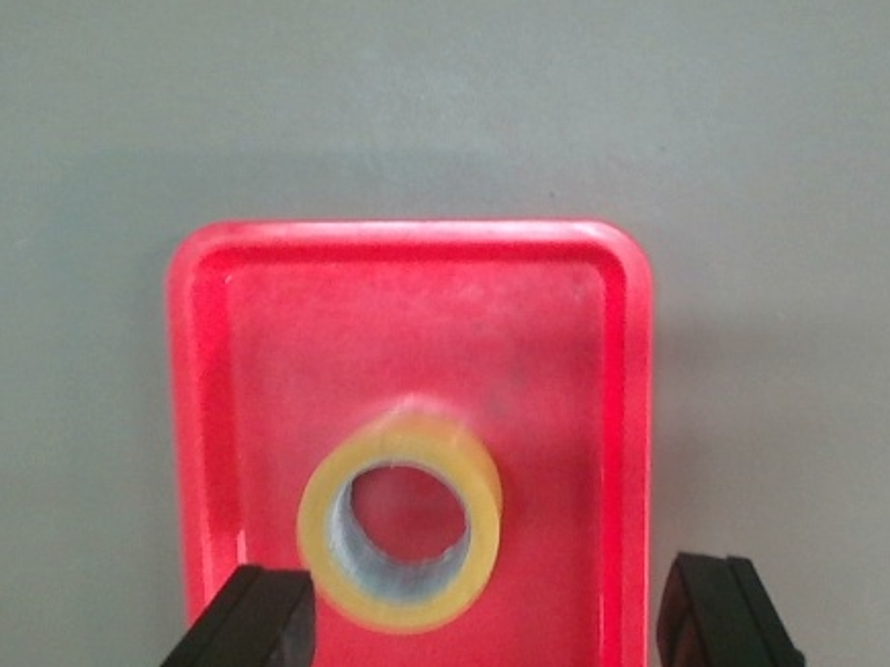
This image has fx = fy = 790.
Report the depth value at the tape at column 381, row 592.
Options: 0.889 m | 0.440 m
0.440 m
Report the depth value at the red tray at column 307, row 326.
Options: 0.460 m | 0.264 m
0.460 m
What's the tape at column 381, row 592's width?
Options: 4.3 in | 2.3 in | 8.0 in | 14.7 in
4.3 in
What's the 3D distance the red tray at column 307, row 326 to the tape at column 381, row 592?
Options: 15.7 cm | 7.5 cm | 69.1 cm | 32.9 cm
15.7 cm
